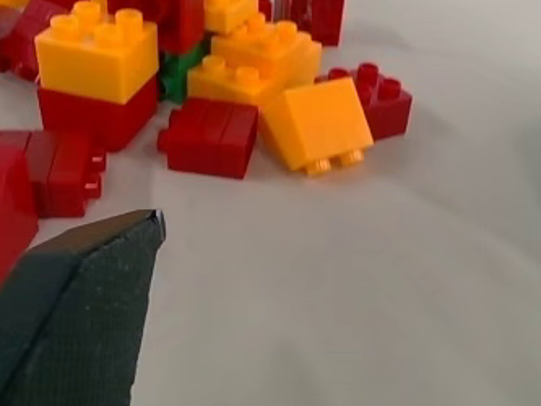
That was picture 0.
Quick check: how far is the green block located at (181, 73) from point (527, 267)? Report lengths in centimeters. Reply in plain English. Roughly 15.0 cm in a straight line.
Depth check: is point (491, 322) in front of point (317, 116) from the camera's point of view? Yes.
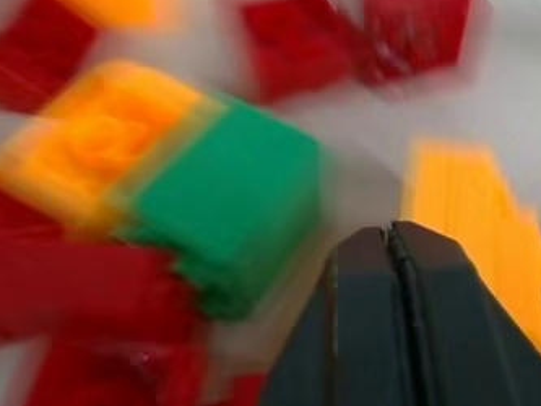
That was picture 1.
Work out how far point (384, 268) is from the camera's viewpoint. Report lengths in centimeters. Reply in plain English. Its depth is about 7.5 cm.
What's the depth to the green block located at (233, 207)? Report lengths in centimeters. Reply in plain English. About 13.5 cm from the camera.
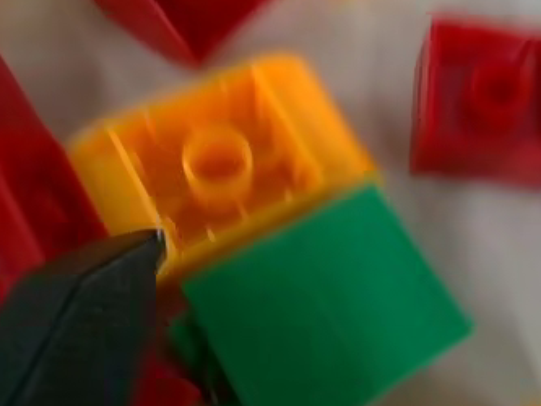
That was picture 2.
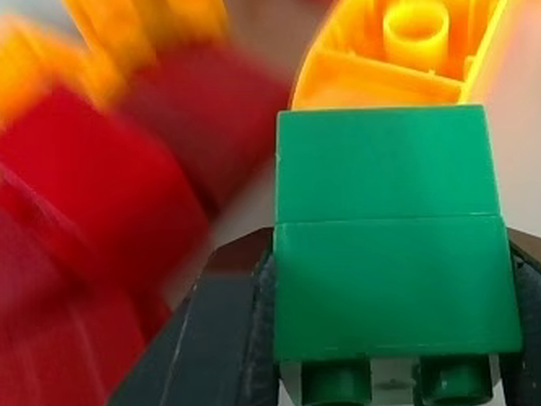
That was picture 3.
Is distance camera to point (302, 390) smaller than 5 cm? No.
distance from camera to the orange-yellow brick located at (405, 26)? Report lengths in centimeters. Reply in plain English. 13.6 cm.
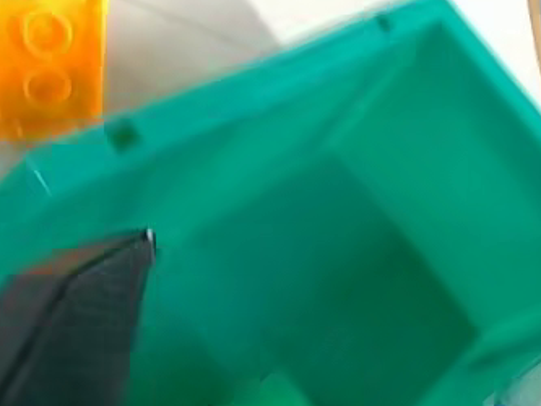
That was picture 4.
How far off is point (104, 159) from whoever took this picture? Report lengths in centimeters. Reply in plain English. 13.1 cm.
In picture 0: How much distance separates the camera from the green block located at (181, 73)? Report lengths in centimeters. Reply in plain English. About 25.8 cm.
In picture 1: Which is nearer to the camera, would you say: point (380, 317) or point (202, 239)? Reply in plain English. Should be point (380, 317).
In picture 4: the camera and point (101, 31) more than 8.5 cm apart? Yes.
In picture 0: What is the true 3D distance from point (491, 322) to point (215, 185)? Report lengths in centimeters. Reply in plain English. Approximately 10.8 cm.
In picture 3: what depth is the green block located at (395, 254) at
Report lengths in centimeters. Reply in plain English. I'd estimate 8.5 cm.
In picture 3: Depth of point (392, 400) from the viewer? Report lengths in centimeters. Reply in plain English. Close to 10.1 cm.
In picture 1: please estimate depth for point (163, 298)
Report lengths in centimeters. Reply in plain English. 12.9 cm or so.
